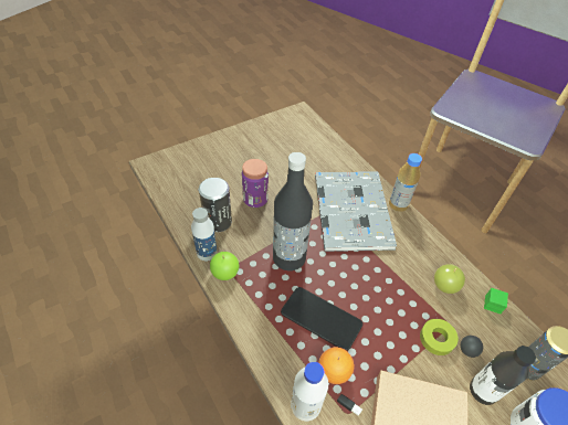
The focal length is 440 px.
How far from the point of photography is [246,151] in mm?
1222

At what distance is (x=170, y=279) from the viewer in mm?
1710

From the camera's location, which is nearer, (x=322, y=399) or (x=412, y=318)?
(x=322, y=399)

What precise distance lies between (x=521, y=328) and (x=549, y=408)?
9.11 inches

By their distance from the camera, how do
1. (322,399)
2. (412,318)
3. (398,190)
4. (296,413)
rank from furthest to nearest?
(398,190), (412,318), (296,413), (322,399)

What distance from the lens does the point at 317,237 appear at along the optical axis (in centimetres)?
103.3

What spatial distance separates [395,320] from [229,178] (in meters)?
0.551

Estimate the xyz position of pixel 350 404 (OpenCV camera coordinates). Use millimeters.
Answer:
(120, 346, 771)

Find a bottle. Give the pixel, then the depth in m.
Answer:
(406, 183), 1.026 m

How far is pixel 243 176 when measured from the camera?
1025 millimetres

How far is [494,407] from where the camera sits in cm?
78.9

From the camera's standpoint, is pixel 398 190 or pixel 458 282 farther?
pixel 398 190

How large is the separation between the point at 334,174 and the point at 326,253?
0.805 ft

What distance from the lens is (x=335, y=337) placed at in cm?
86.1

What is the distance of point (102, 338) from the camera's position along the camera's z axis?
1.545 meters

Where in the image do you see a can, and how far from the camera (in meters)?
(551, 350), 0.738 meters

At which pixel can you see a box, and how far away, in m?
(420, 416), 0.737 m

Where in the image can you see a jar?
(548,420)

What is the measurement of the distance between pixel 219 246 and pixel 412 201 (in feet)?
4.176

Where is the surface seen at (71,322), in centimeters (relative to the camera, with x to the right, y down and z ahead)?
(-76.3, 39.7, 157.9)

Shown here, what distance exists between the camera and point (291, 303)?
90.8 centimetres
